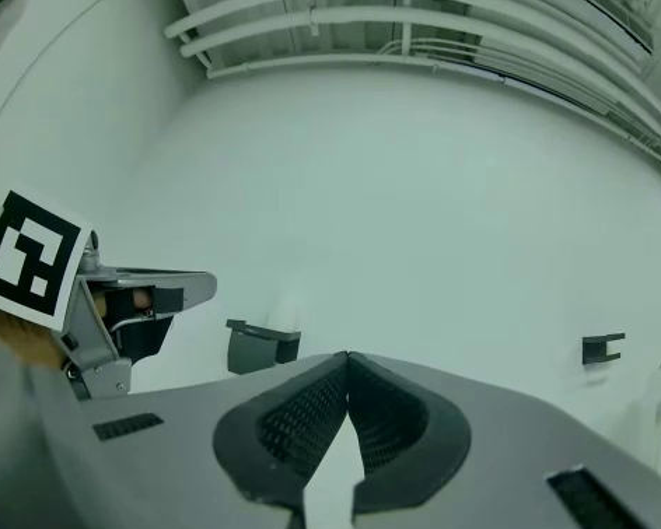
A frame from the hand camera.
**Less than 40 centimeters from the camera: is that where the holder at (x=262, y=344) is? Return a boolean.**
False

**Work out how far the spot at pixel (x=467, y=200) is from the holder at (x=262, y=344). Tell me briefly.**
Roughly 80 centimeters in a straight line.

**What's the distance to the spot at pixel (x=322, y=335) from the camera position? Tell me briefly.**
That's 59 centimeters.

